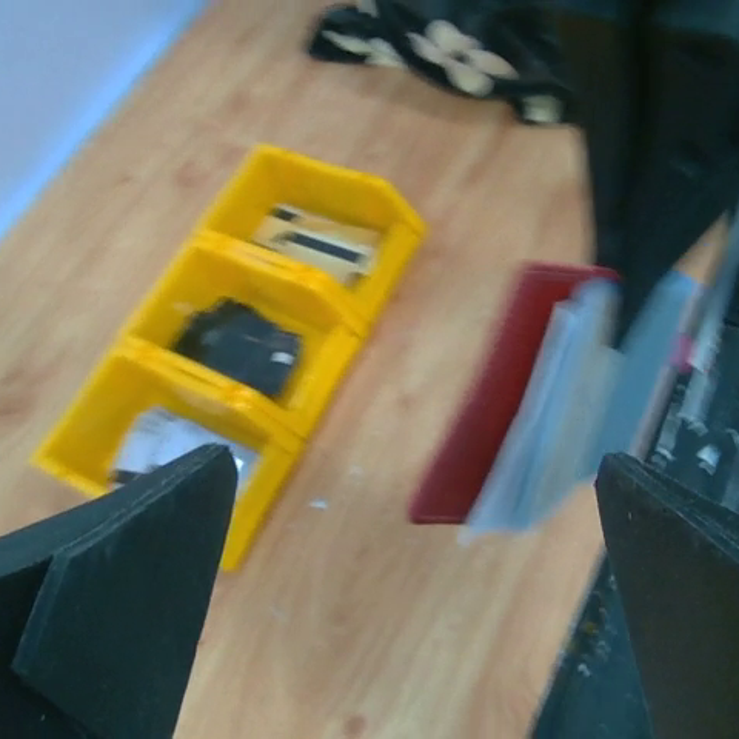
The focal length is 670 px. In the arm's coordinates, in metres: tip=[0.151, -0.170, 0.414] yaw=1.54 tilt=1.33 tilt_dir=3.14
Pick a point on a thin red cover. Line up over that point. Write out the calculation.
Thin red cover: at (442, 501)
Spot straight below the gripper: (468, 633)
Error right in the image ~ 0.003 m
Error up in the image ~ 0.014 m
Image right, in the arm's axes = (cos(yaw), sin(yaw)) = (cos(1.54), sin(1.54)) = (0.031, 1.000)
Image up, in the arm's axes = (-sin(yaw), cos(yaw)) = (-1.000, 0.031)
Move = error right * image right + error up * image up = 0.003 * (0.031, 1.000) + 0.014 * (-1.000, 0.031) = (-0.014, 0.003) m
Goal = tip + move = (0.151, -0.170) + (-0.014, 0.003) = (0.137, -0.167) m
Distance to move = sqrt((-0.014)**2 + 0.003**2) = 0.014 m
Lined up before moving (within 0.02 m)? 0.014 < 0.02, so yes
